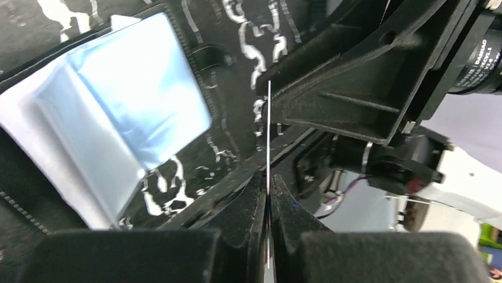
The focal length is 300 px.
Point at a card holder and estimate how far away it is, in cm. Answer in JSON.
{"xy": [104, 113], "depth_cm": 18.8}
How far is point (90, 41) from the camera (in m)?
0.180
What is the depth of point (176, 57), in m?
0.217
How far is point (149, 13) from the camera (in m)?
0.207
